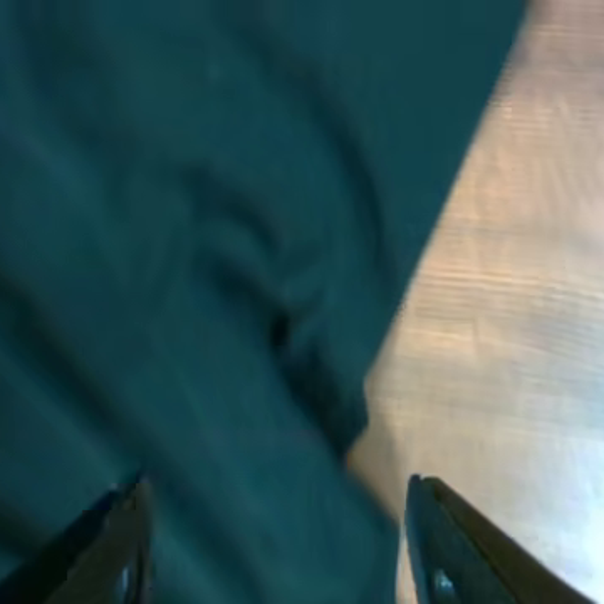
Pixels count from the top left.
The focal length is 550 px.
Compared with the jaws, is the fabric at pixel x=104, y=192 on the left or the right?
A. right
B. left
B
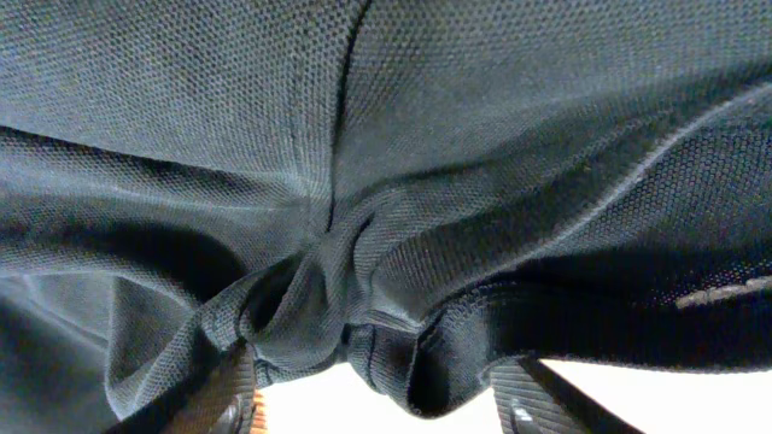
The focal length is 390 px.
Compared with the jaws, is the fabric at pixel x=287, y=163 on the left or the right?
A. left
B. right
A
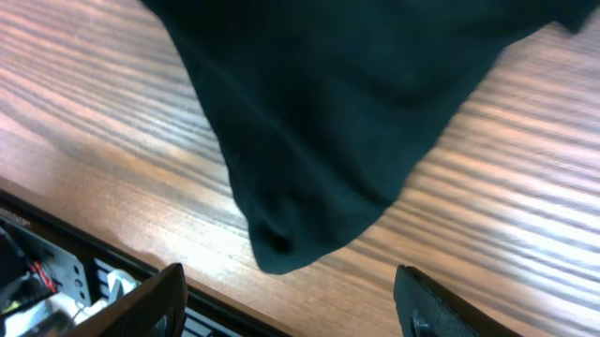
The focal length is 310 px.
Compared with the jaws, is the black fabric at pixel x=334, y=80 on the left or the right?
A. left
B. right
B
